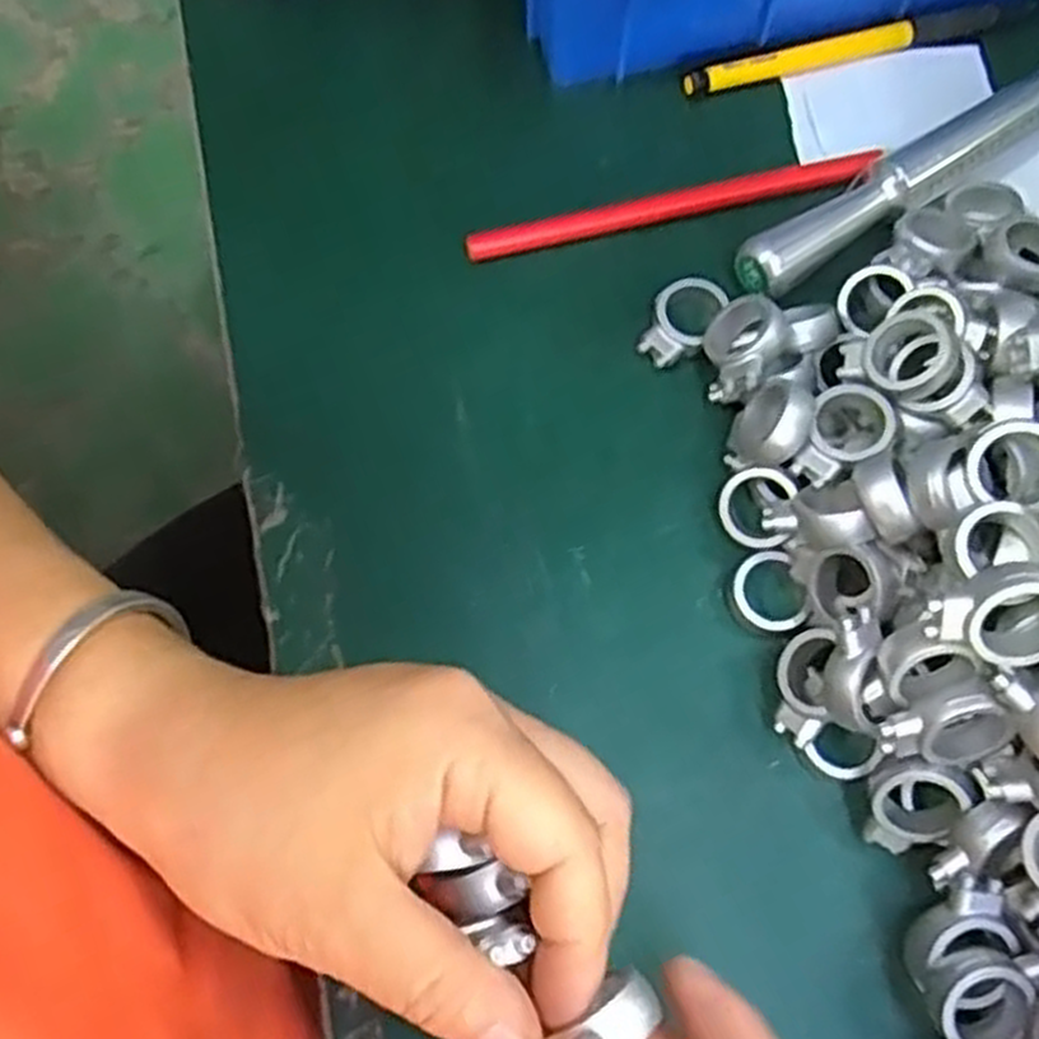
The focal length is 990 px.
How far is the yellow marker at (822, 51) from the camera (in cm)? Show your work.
Opposite edges: (681, 86), (999, 12)
Physical span across the line of sight ≈ 12.4 cm
Apparent span = √((999 - 681)² + (86 - 12)²) = 326 px
Distance = focal length · physical span / apparent span = 990 · 12.4 / 326 = 37.7 cm
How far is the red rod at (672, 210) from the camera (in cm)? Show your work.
Opposite edges: (464, 250), (875, 162)
Physical span across the line of sight ≈ 15.0 cm
Apparent span = √((875 - 464)² + (250 - 162)²) = 420 px
Distance = focal length · physical span / apparent span = 990 · 15.0 / 420 = 35.4 cm
